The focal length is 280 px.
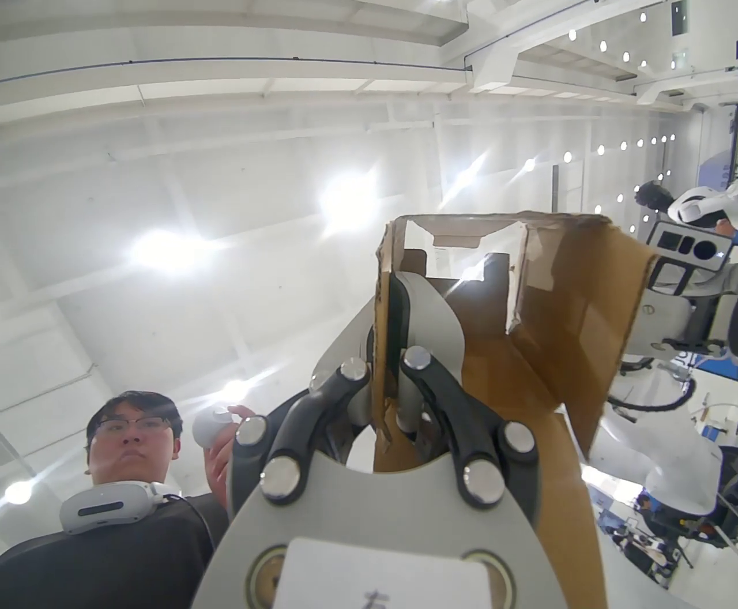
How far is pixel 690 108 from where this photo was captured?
5.686m

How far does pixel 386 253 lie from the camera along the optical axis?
0.107 meters

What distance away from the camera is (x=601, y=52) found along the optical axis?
4806 mm

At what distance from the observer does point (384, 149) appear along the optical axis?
407.5cm

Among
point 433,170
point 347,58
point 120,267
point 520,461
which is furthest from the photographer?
point 433,170

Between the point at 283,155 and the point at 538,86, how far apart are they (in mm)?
4294

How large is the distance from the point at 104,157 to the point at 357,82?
305.7 centimetres

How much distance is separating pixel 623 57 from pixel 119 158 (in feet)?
27.702

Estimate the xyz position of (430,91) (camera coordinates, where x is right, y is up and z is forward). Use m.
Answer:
(0.702, 3.058, 4.254)

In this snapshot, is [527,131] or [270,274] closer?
[270,274]

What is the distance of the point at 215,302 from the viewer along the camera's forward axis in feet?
11.258

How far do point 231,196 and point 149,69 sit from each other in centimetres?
141.3

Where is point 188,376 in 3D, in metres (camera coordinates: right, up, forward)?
(-2.571, -1.161, 3.411)

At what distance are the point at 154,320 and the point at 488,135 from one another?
5.719 metres

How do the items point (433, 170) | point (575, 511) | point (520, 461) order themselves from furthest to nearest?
point (433, 170) → point (575, 511) → point (520, 461)

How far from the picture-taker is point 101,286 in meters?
2.876

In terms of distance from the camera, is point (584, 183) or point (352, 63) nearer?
point (352, 63)

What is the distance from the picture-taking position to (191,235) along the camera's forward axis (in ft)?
10.473

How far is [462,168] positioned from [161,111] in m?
4.189

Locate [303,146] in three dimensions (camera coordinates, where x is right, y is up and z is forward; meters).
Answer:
(-1.074, 1.868, 3.585)

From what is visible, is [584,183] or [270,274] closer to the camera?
[270,274]

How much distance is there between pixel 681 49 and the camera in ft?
14.724

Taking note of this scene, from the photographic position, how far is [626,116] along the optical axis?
6.038m
